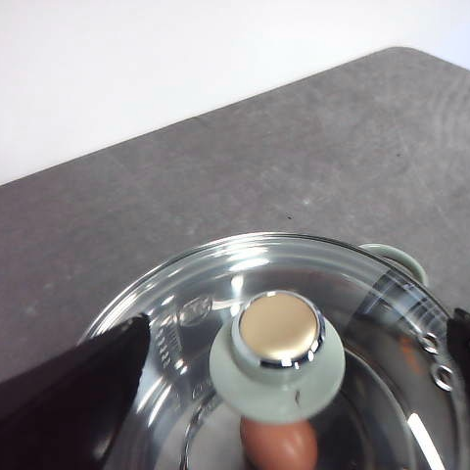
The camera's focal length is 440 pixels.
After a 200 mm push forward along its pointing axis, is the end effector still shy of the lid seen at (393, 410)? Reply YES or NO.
NO
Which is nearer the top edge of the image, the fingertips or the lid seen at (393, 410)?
the fingertips
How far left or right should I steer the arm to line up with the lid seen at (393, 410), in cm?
right 6.4
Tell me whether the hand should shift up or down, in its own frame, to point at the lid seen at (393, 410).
down
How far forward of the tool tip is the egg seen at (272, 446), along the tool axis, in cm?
9.8
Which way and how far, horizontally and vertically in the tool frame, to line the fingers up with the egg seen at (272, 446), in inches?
left 0.7, then down 5.8
